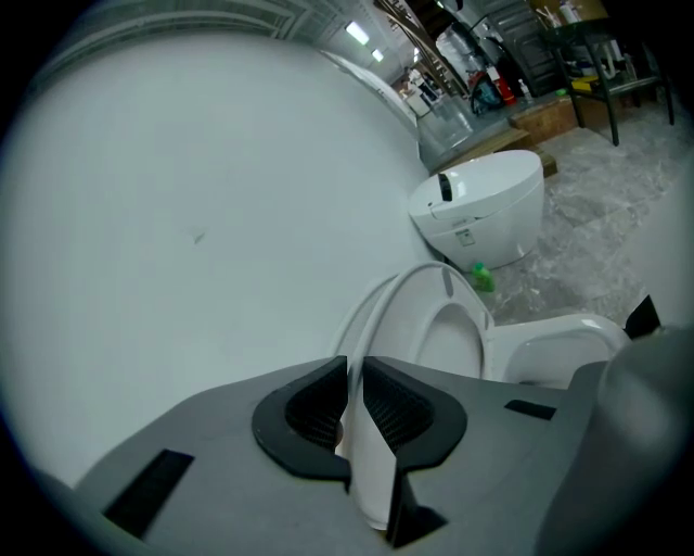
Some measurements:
Between the surface at [396, 152] and the surface at [338, 293], how far is it? No need to be exact.
Answer:
Approximately 1.21m.
I'd like to know which is nearer the camera: the surface at [312, 129] or the surface at [338, 293].
Answer:
The surface at [338, 293], by the look of it.
How far is the surface at [396, 152] from where the picture was taken? No need to be exact.
Answer:
Looks like 1.04m.
Which would the camera see as farther away: the surface at [233, 265] or the surface at [428, 186]?
Answer:
The surface at [428, 186] is deeper.
Which is nearer to the camera, would you say: the surface at [272, 342] or the surface at [498, 293]?
Answer:
The surface at [272, 342] sits closer.
